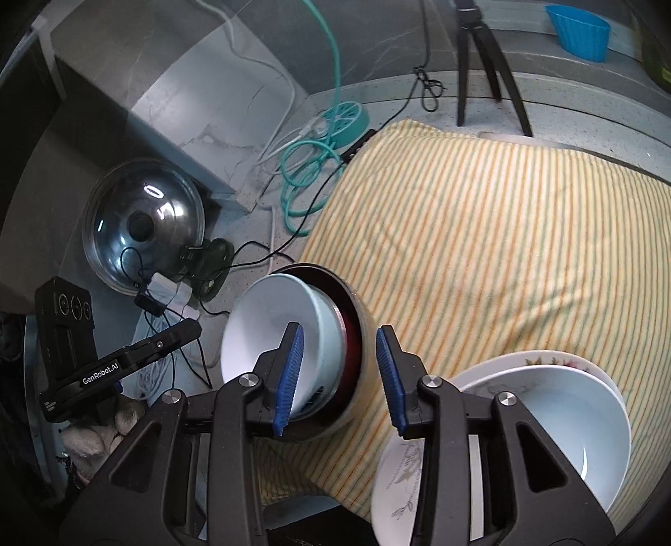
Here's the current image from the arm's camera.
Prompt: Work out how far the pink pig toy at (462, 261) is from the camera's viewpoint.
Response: No pink pig toy in view, so I can't say.

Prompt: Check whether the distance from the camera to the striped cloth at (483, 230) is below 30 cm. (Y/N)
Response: Y.

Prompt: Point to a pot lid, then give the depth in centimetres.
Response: (142, 221), 42.0 cm

